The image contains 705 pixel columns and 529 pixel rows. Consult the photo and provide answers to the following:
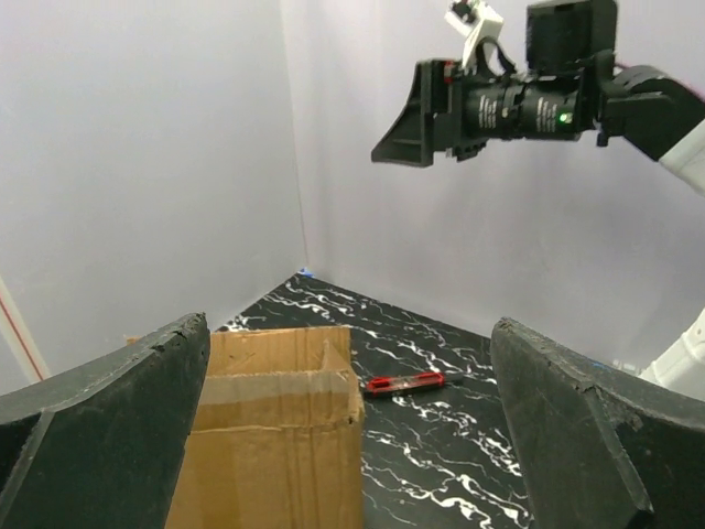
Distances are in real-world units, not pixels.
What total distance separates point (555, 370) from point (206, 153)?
911 millimetres

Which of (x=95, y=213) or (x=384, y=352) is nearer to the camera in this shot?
(x=95, y=213)

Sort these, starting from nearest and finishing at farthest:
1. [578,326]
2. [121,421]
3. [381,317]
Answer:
[121,421] < [578,326] < [381,317]

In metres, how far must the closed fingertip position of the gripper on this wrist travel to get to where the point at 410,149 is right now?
0.374

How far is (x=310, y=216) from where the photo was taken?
1.182 m

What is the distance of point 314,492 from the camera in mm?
540

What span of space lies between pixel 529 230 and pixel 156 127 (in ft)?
2.244

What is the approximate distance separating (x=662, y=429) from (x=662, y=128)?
0.424 meters

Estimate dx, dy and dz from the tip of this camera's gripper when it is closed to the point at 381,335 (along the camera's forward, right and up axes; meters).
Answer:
(0.856, 0.063, -0.131)

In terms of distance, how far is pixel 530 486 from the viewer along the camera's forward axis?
4.52 inches

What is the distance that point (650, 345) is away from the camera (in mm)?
828

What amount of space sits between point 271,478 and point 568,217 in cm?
63.1

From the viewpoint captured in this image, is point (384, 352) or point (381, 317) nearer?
point (384, 352)

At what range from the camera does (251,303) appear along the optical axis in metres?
1.127

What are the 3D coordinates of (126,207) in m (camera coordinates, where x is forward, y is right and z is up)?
(0.810, -0.385, 0.097)

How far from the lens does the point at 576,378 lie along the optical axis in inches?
3.60

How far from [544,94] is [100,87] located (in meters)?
0.647

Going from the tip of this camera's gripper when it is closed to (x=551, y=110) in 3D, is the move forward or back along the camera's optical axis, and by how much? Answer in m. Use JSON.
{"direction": "forward", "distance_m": 0.278}

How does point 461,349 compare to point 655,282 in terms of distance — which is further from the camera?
point 461,349

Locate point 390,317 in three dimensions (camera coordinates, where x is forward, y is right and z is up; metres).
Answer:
(1.055, 0.084, -0.118)

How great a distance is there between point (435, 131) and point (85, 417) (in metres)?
0.440

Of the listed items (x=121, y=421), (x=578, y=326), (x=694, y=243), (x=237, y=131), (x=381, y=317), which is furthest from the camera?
(x=381, y=317)

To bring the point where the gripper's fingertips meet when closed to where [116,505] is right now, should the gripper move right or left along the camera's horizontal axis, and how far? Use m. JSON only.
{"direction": "left", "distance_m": 0.045}

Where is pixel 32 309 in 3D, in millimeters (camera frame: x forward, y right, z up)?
(719, -487, -68)

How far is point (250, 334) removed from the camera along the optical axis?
642 millimetres

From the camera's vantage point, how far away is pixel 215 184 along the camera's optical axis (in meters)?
0.957

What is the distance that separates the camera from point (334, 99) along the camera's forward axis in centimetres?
99.1
